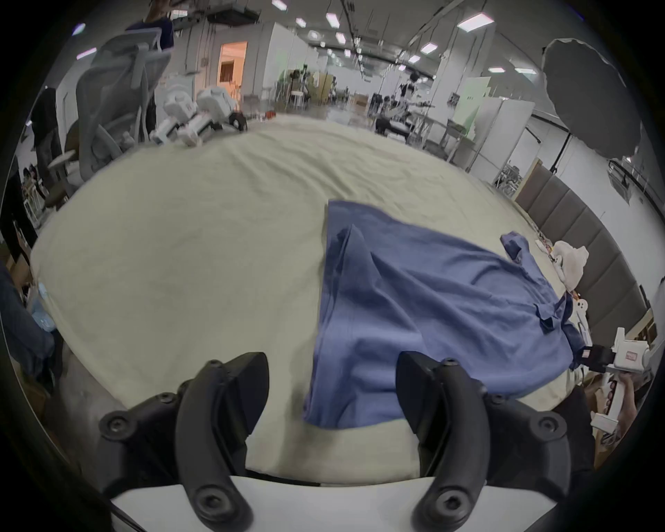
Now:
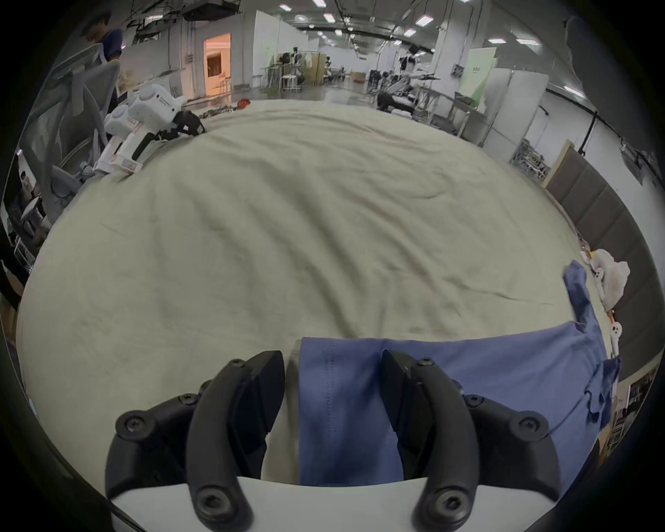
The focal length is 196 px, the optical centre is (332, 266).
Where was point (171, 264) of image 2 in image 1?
[261, 179]
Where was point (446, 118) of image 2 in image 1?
[438, 144]
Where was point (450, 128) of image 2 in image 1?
[441, 154]
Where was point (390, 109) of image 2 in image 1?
[386, 133]
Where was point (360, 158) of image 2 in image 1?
[354, 158]
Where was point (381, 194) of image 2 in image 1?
[364, 173]
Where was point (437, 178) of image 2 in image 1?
[400, 172]
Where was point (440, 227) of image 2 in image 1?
[394, 188]
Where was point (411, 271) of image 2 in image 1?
[375, 196]
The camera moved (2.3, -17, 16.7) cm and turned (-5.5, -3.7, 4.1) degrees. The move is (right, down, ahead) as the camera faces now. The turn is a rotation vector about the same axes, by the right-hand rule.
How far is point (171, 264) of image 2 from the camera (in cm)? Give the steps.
In image 1: (261, 179)
Lens distortion: too large to triangulate
Depth ≈ 13.1 cm
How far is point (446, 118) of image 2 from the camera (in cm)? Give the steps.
In image 1: (438, 144)
Lens distortion: too large to triangulate
Depth ≈ 307.4 cm
